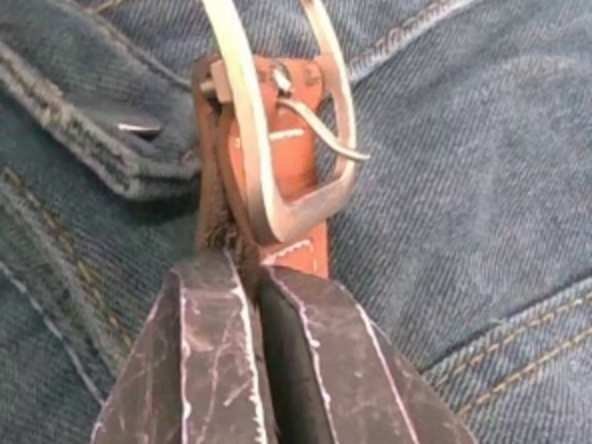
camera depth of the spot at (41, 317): 11.1 centimeters
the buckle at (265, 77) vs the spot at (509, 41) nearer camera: The buckle at (265, 77)
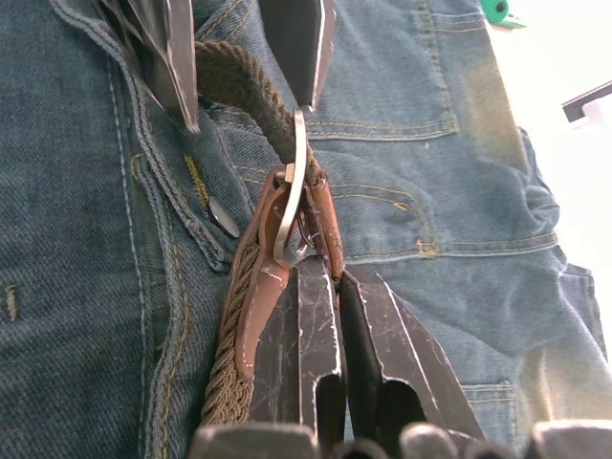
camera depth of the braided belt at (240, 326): 10.7 centimeters
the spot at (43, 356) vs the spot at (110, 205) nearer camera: The spot at (43, 356)
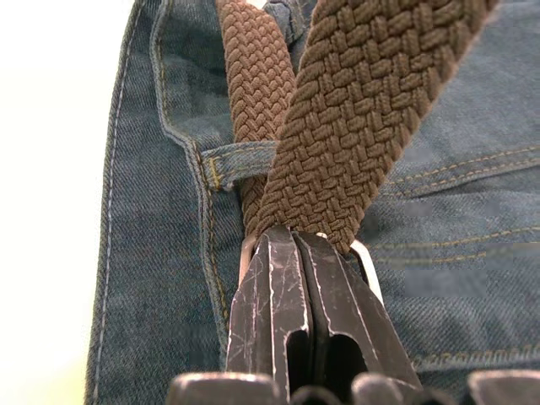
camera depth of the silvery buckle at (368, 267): 9.3 centimeters
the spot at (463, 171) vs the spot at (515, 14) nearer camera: The spot at (463, 171)
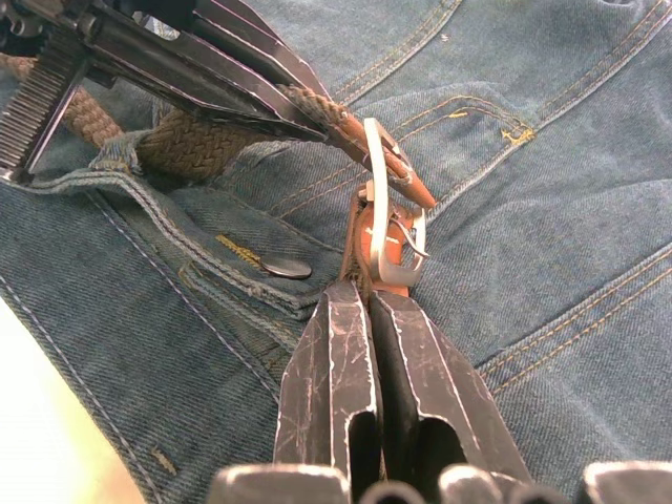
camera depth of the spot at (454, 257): 15.4 centimeters
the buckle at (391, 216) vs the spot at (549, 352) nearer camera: The buckle at (391, 216)
